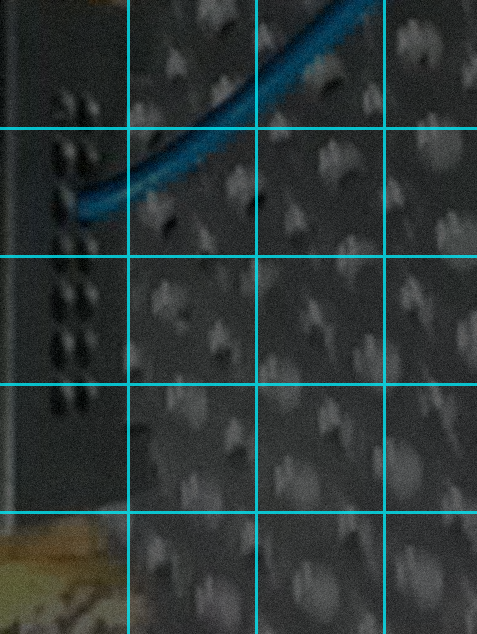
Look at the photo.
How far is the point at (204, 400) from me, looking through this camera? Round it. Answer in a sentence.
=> In this image, the depth of the point at (204, 400) is roughly 12 inches.
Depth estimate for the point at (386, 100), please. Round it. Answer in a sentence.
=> Measured from the camera, the point at (386, 100) is 12 inches away.
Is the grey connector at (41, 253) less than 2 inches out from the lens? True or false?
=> false
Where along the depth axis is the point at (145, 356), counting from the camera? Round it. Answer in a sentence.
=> The point at (145, 356) is at a depth of 12 inches.
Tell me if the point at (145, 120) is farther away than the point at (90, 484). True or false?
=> true
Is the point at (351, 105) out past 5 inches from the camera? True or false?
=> true
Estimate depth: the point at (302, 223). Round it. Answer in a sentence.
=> The distance between the lens and the point at (302, 223) is 12 inches.
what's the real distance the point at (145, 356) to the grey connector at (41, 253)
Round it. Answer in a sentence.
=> Taking depth into account, the point at (145, 356) and the grey connector at (41, 253) are 8 inches apart.
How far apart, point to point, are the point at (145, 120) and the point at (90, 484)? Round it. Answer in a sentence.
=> The segment joining the point at (145, 120) and the point at (90, 484) has a length of 8 inches.
